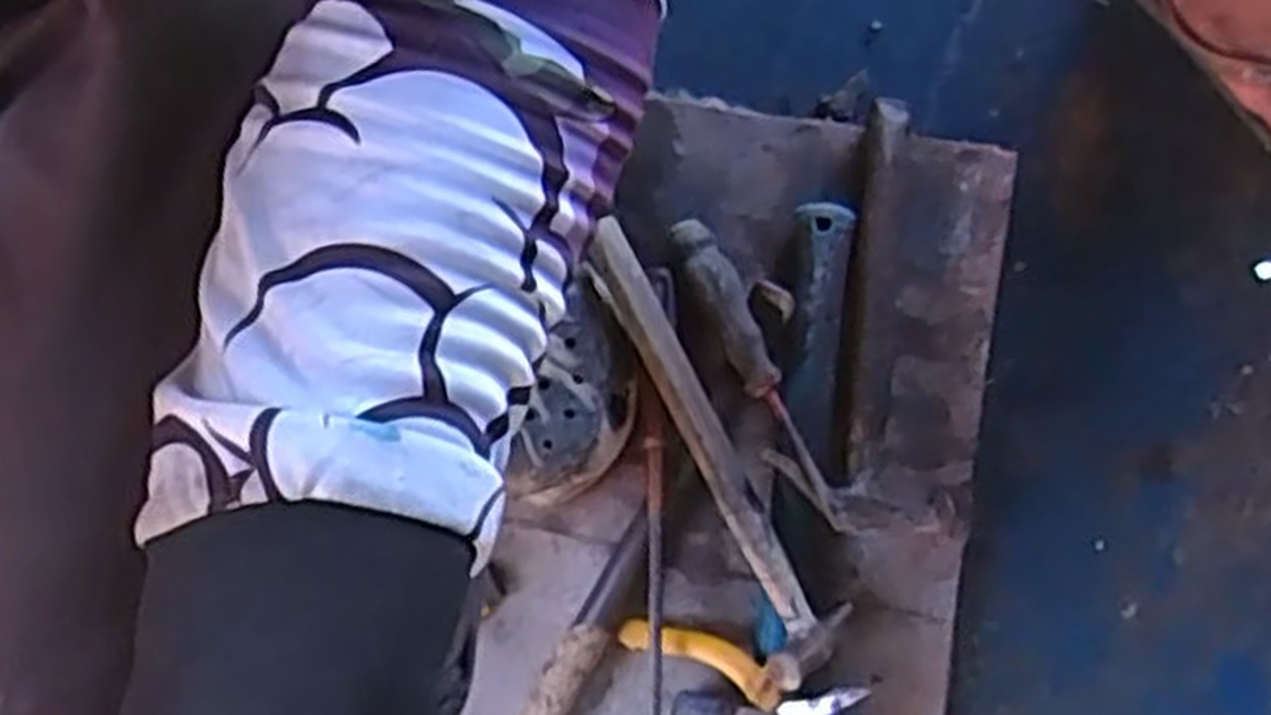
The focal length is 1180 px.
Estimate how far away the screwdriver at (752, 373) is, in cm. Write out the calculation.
Edges: (693, 218), (834, 529)
Physical size across the view ≈ 19.7 cm
Size in the image = √((834 − 693)² + (529 − 218)²) = 341 px
Depth = focal length × physical size / size in the image = 1180 × 19.7 / 341 = 68.2 cm
